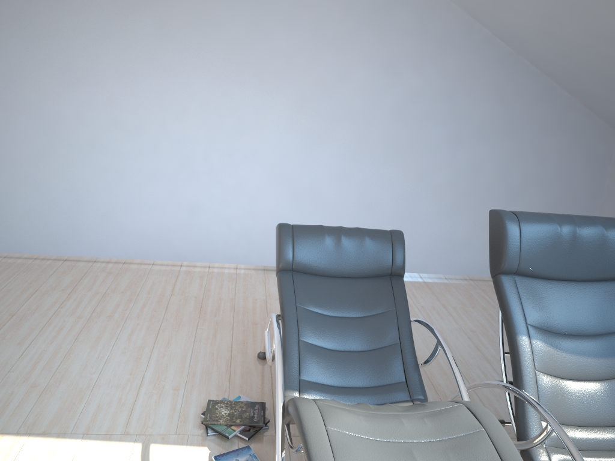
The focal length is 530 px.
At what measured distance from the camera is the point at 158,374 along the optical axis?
3147mm

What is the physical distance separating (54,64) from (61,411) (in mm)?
2780

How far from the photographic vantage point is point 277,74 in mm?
4407

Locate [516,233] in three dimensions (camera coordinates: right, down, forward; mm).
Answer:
(948, 12, 2419)

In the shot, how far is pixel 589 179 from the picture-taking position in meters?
4.97

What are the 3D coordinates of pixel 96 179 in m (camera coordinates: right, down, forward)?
(-1.79, -0.43, 4.51)

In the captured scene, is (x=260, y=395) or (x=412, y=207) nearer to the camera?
(x=260, y=395)

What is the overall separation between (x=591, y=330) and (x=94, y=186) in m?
3.84

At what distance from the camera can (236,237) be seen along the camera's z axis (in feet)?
15.7

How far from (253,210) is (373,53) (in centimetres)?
169

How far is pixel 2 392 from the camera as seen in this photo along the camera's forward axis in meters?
2.85

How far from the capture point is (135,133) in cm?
443

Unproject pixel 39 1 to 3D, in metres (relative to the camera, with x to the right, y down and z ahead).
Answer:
(-2.04, -1.75, 4.07)

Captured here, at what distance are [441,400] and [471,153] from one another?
2.44m

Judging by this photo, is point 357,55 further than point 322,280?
Yes

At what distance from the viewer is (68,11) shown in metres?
4.11

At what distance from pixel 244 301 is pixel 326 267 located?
4.75 feet

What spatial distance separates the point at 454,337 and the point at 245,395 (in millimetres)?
1729

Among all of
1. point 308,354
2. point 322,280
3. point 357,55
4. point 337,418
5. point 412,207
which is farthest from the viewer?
point 412,207

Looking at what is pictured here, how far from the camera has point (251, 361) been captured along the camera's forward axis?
3382 millimetres

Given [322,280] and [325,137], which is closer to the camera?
[322,280]

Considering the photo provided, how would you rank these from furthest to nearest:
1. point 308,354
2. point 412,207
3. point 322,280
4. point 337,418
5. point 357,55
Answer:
point 412,207 → point 357,55 → point 322,280 → point 308,354 → point 337,418

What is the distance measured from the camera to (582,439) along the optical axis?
88.2 inches
